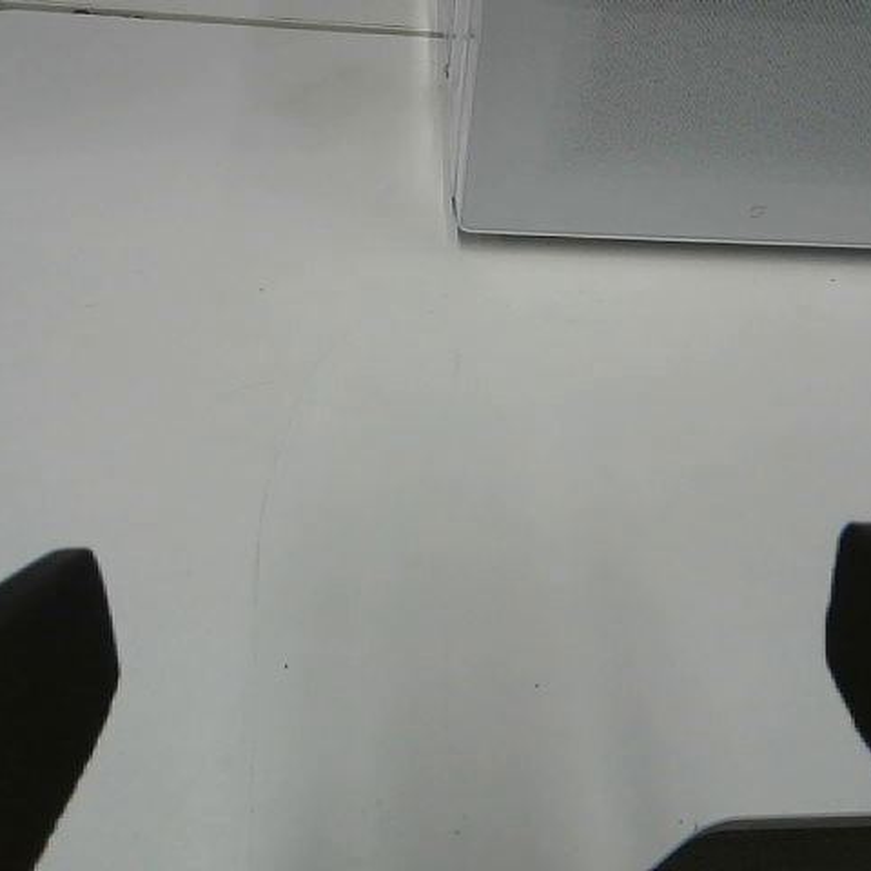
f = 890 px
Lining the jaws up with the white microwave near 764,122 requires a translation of 164 mm right and 38 mm up.
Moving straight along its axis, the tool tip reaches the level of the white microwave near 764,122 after 408 mm.
